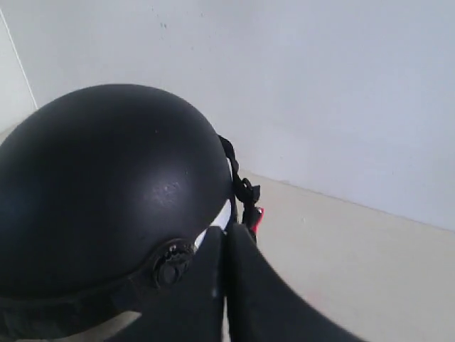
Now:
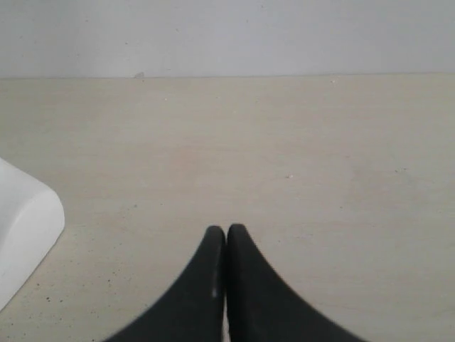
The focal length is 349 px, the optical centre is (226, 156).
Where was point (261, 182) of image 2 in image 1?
out of view
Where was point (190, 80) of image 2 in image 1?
[330, 199]
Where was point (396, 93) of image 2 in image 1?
out of view
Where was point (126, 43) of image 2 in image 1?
[282, 155]
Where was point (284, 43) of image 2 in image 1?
[430, 195]
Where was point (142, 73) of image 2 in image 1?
[289, 179]
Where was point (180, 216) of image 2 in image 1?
out of view
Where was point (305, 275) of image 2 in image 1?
out of view
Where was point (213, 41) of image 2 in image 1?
[360, 175]
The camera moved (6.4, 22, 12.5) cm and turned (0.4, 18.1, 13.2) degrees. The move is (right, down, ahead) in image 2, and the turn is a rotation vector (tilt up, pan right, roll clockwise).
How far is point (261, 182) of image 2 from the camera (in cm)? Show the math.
Same point in image 1: out of view, so can't triangulate
Depth ≈ 41.3 cm
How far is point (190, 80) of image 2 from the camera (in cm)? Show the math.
Same point in image 1: (330, 199)
Lens distortion: small
Corrected for the turn = (330, 199) rotated by (-0.4, -18.1, -13.2) degrees = (225, 188)
Shift in y = 188 - 80 = 108 px
Pixels from centre = 188 - 156 = 32 px
Depth = (focal length * move down - pixels from centre * move ahead) / shift = (349 * 22 - 32 * 12.5) / 108 = (7678 - 400) / 108 = 7278 / 108 = 67.4 cm
